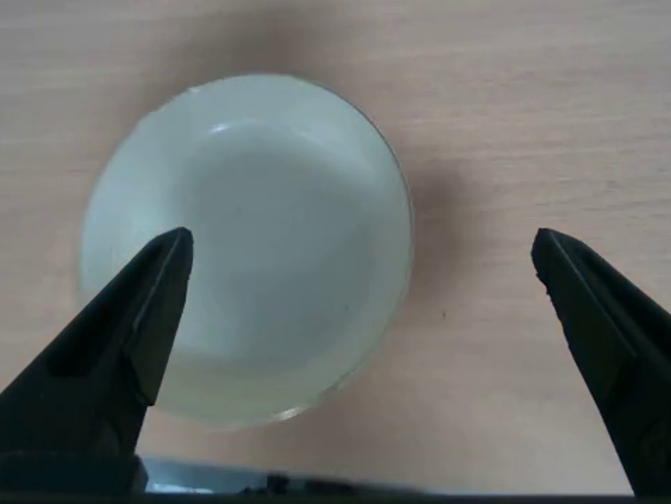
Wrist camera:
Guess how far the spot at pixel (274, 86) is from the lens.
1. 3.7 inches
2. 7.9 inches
2
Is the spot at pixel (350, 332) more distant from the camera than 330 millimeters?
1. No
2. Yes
1
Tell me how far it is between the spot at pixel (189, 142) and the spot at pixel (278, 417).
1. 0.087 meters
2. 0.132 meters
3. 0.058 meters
2
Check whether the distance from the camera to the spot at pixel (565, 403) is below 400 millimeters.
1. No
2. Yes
2
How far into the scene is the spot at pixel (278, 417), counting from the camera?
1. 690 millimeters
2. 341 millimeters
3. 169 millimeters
3
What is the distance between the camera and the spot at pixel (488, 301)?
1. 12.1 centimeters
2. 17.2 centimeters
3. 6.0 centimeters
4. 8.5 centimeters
2
